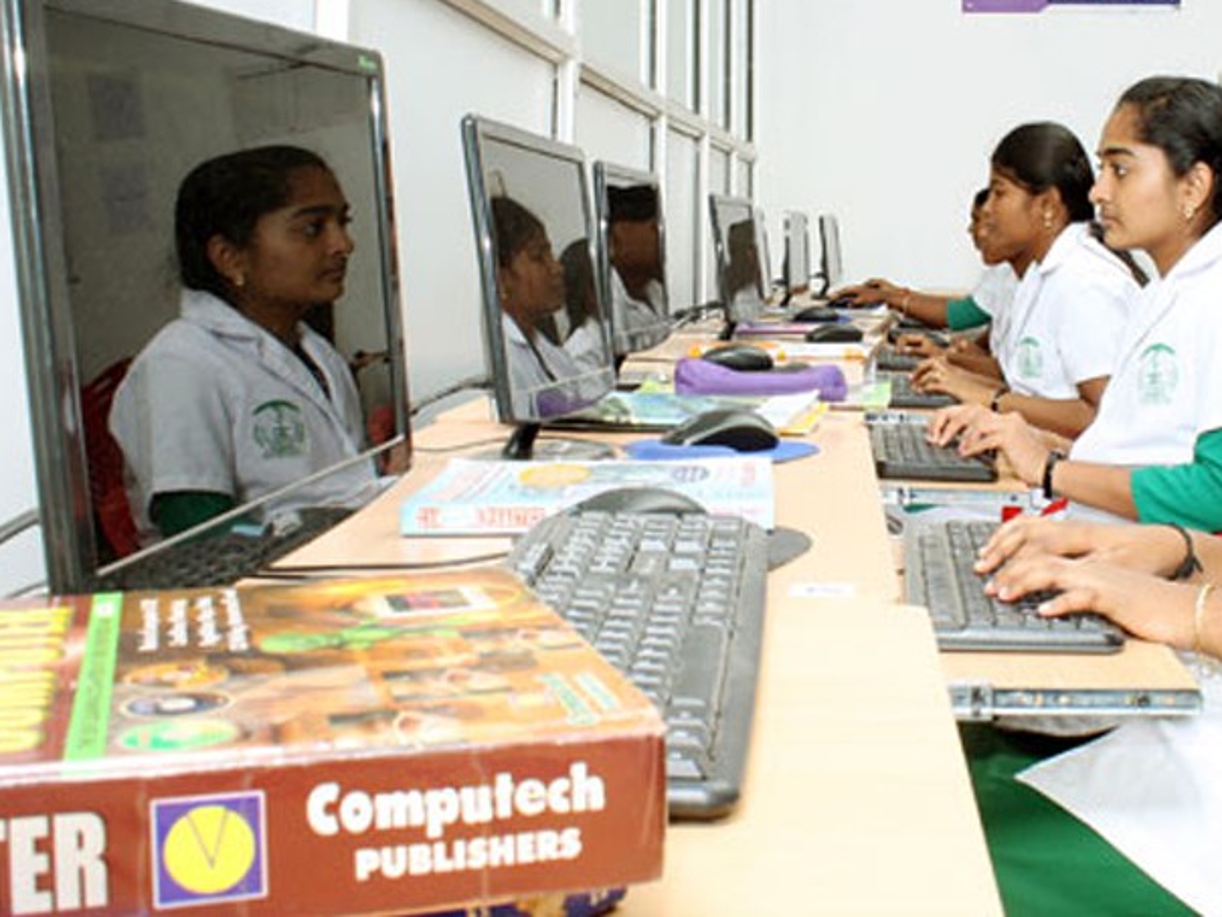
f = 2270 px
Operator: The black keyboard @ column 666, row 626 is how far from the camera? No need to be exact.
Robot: 1.2 m
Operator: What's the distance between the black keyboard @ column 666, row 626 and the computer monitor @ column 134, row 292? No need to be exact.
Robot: 0.3 m
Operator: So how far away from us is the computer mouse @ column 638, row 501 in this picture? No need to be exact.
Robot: 1.5 m
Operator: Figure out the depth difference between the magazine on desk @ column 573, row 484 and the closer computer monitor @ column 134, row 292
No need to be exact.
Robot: 0.4 m
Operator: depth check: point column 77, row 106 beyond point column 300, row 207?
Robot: No
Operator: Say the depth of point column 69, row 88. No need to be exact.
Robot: 1.1 m
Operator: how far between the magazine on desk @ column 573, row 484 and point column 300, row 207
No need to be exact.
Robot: 0.3 m
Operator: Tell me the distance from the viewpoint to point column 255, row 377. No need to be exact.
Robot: 1.3 m
